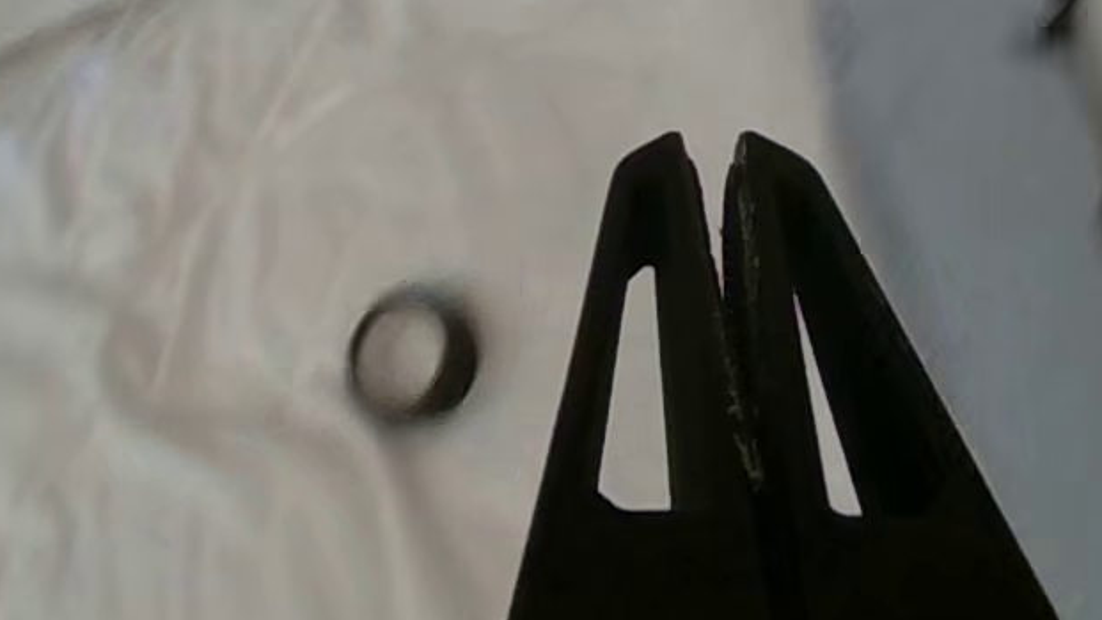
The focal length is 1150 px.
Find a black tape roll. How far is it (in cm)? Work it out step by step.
Position in the image: (412, 352)
Opposite edges: (413, 285), (413, 425)
Size in pixels = 425 - 285 = 140 px
Real size ≈ 5.8 cm
Distance = focal length × real size / size in pixels = 1150 × 5.8 / 140 = 47.6 cm
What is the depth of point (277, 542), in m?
0.472
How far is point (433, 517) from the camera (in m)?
0.450
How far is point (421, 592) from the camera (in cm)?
43.7
